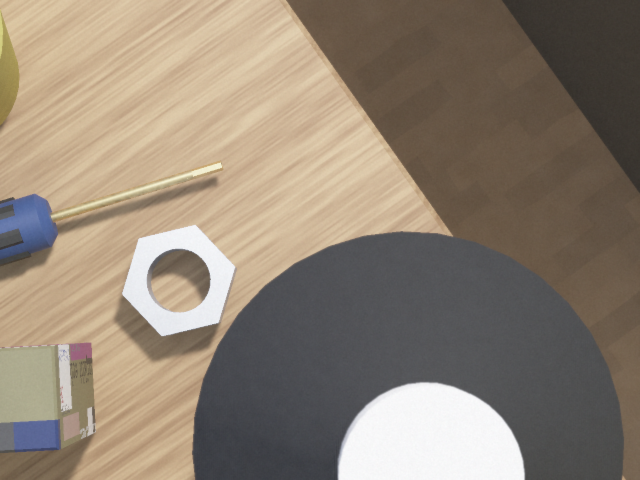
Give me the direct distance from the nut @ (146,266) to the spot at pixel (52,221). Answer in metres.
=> ~0.035 m
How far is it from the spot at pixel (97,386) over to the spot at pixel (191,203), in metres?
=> ~0.067 m
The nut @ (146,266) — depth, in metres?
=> ~0.599 m
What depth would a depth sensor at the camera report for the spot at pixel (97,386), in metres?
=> ~0.615 m
